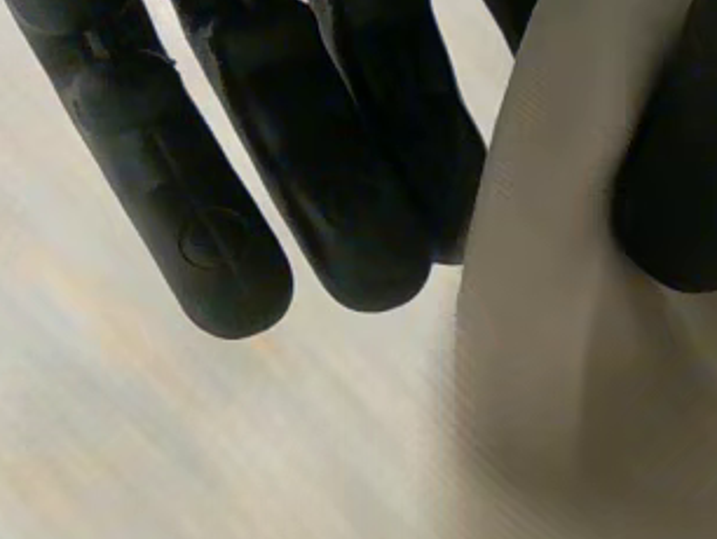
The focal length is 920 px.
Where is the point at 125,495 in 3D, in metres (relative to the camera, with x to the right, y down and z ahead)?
(-0.129, 0.127, 0.528)

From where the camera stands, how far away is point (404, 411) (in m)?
0.53

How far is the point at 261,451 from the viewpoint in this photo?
0.53m

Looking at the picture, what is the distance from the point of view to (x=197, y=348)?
538mm

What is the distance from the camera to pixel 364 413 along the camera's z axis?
52.8 centimetres

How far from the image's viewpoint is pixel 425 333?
53.2 cm

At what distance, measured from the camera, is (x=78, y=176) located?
1.826ft

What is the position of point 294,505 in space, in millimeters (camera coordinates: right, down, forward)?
(-36, 133, 522)

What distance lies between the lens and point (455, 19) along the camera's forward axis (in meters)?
0.56

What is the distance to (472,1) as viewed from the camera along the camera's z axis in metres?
0.56

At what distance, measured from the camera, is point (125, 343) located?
0.54 metres
